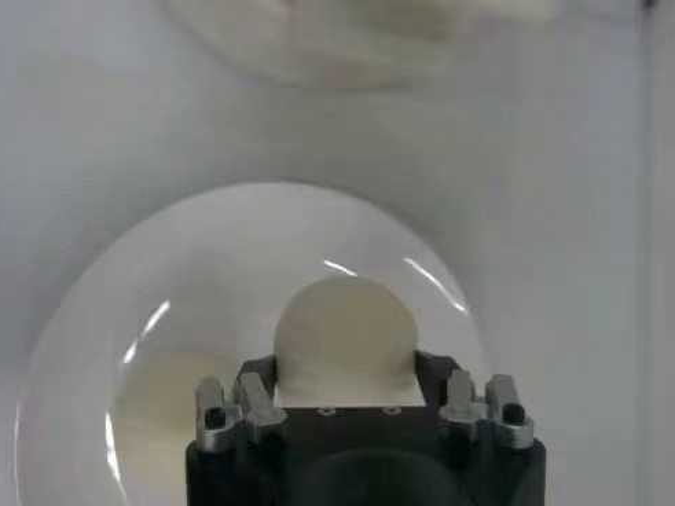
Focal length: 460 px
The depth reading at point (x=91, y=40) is 11.4 inches.
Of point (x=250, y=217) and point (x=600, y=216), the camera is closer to point (x=250, y=217).
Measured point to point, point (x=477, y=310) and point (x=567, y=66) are 8.8 inches apart.
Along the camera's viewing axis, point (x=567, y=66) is 15.4 inches out.
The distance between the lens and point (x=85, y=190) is 11.2 inches.
